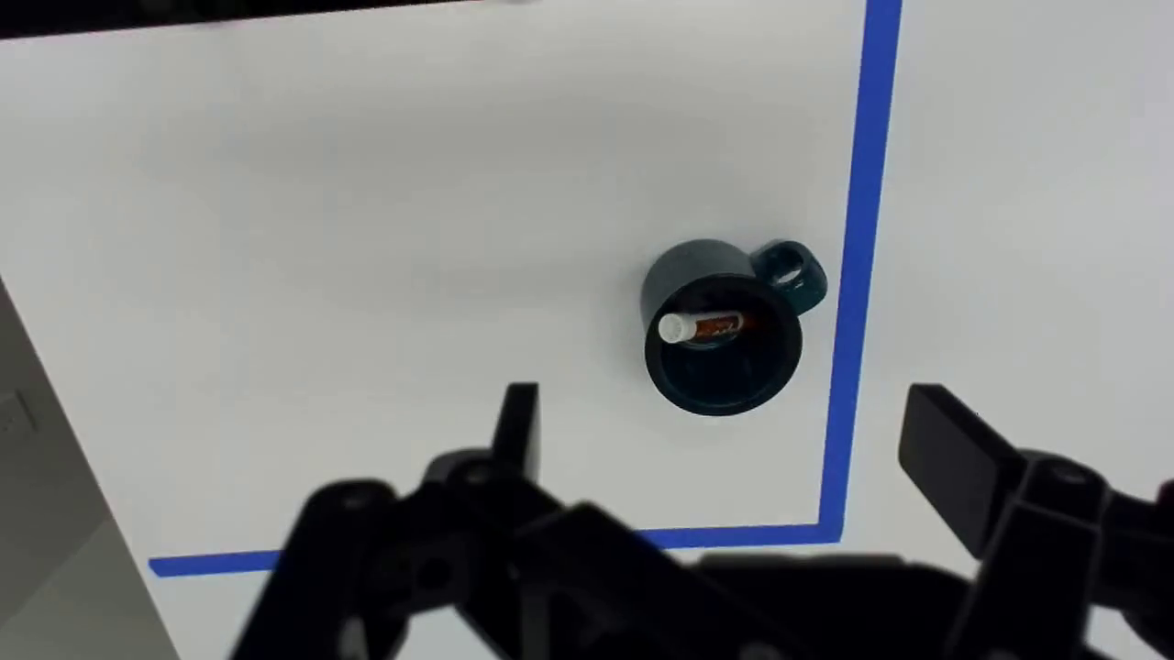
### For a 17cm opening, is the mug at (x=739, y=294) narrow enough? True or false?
true

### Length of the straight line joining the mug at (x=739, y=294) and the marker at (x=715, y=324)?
approx 2.9cm

